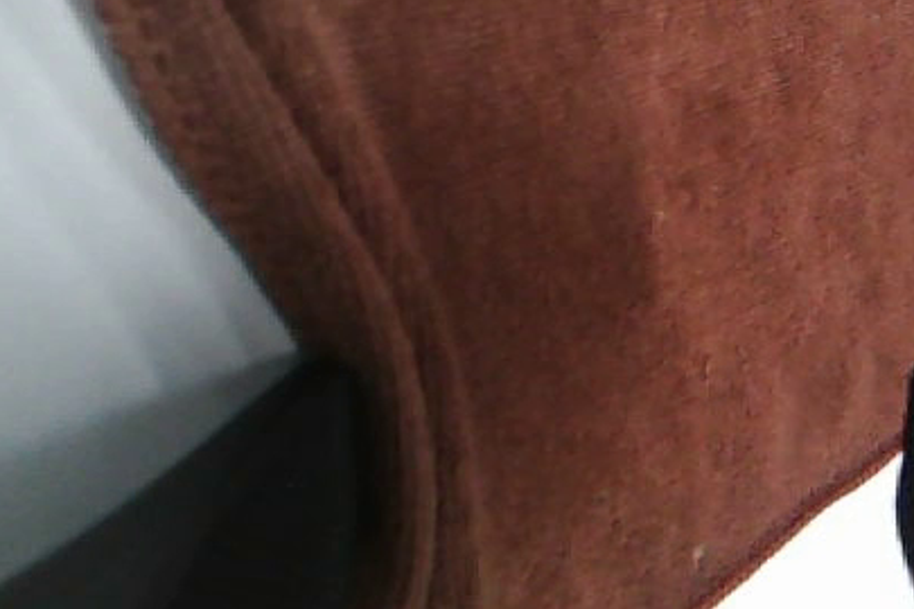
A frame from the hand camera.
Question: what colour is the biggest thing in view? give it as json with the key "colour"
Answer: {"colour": "reddish brown"}

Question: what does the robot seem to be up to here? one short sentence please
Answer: it seems to be handling or folding a piece of cloth.

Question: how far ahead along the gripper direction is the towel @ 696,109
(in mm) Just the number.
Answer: 45

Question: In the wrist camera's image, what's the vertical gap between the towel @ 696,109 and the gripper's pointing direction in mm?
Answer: 23 up

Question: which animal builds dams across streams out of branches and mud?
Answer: the beaver

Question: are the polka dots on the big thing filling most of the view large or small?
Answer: no polka dots, it's plain

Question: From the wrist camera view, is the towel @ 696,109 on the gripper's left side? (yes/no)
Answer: no

